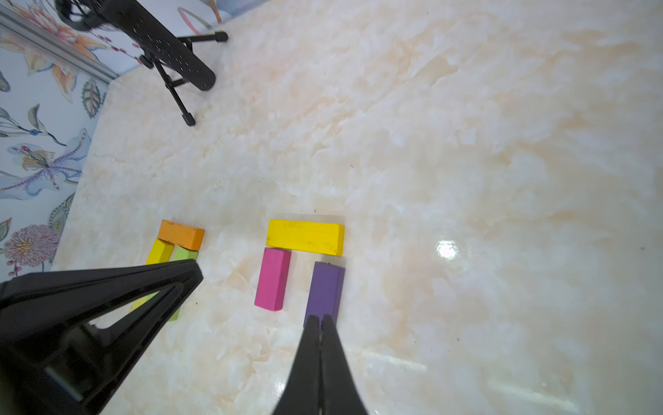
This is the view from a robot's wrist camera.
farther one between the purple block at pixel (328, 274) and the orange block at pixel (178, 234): orange block
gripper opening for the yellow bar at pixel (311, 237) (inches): 1
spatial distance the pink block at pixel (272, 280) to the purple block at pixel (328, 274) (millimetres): 66
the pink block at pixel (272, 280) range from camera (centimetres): 25
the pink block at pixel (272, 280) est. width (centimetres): 3
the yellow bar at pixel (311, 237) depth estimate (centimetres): 25
